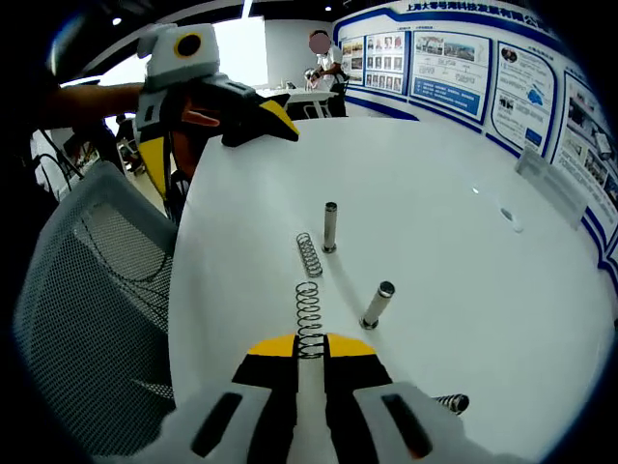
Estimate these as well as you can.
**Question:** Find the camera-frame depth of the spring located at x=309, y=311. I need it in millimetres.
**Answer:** 176 mm

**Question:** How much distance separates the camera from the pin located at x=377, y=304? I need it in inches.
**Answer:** 5.3 in

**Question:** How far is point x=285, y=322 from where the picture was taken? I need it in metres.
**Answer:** 0.169 m

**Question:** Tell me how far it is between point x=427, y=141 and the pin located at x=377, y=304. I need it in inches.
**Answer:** 26.2 in

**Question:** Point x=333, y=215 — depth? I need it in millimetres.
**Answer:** 190 mm

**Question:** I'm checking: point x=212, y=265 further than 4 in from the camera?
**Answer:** yes

